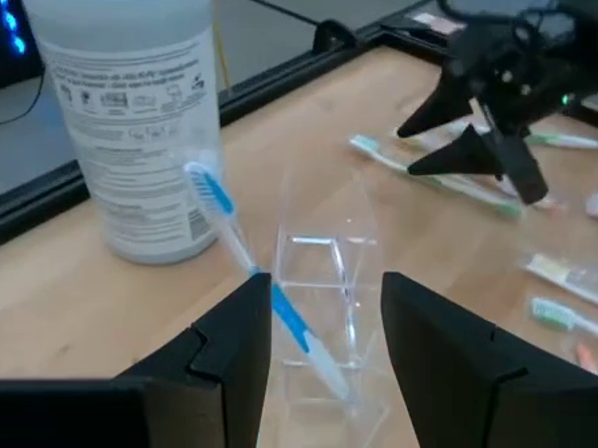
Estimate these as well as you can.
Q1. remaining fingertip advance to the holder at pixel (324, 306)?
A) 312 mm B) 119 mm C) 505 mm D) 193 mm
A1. D)

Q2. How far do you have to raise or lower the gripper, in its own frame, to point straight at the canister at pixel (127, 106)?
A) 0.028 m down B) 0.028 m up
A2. B)

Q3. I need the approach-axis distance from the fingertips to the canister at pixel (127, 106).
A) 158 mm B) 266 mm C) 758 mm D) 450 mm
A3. A)

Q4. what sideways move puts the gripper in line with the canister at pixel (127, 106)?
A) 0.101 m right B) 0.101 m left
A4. B)

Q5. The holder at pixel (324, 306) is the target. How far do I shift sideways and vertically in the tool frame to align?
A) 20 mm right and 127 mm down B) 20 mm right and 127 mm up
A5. A)

